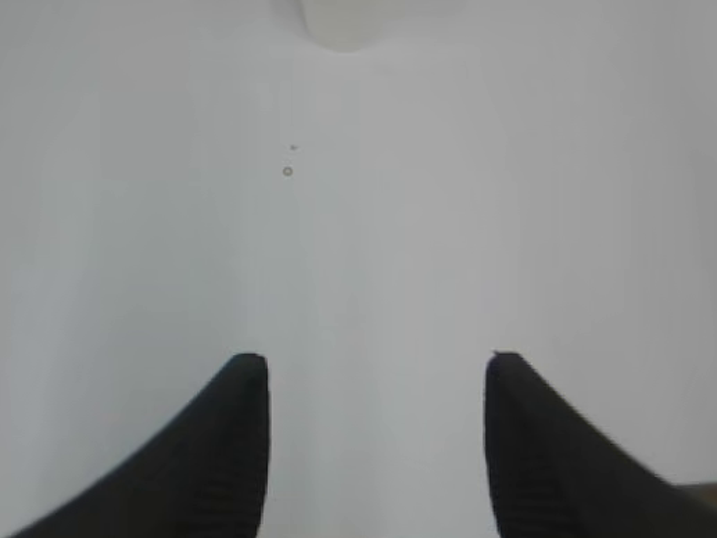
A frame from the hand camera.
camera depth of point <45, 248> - 37 centimeters
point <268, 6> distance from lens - 45 centimeters
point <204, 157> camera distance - 40 centimeters
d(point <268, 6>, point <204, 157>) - 13 centimeters
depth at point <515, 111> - 42 centimeters
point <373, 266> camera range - 38 centimeters
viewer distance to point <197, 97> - 42 centimeters
